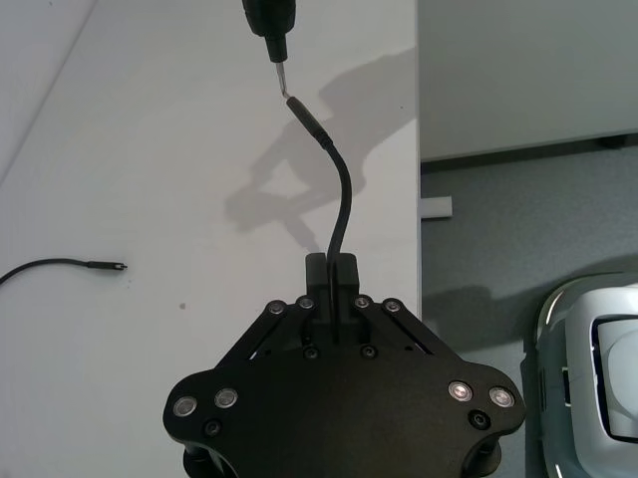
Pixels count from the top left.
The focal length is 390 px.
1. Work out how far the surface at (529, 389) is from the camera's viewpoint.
approx. 97.4 cm
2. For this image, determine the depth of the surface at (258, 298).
approx. 28.1 cm
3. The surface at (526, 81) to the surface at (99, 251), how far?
approx. 94.6 cm
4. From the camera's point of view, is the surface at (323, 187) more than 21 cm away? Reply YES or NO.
YES
